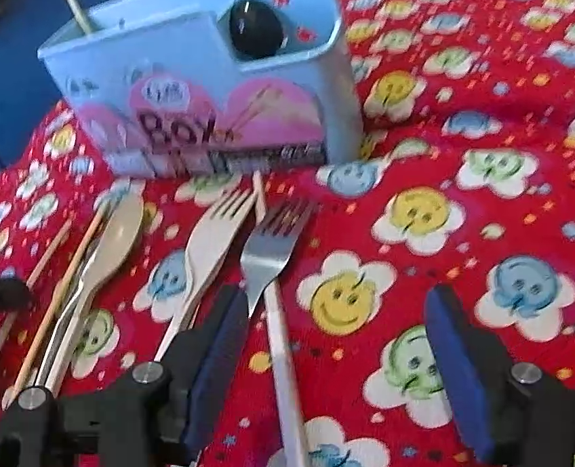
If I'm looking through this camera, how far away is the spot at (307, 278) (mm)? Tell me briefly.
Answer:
The depth of the spot at (307, 278) is 179 mm.
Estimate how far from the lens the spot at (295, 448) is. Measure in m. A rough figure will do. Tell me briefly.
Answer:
The spot at (295, 448) is at a depth of 0.13 m.
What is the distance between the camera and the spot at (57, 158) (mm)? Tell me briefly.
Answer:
The distance from the camera to the spot at (57, 158) is 356 mm.
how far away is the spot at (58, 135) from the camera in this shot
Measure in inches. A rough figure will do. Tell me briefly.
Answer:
Relative to the camera, the spot at (58, 135) sits at a depth of 15 in.
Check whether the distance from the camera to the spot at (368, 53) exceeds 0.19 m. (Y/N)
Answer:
Y
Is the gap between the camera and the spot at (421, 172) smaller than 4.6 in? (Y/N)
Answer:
N
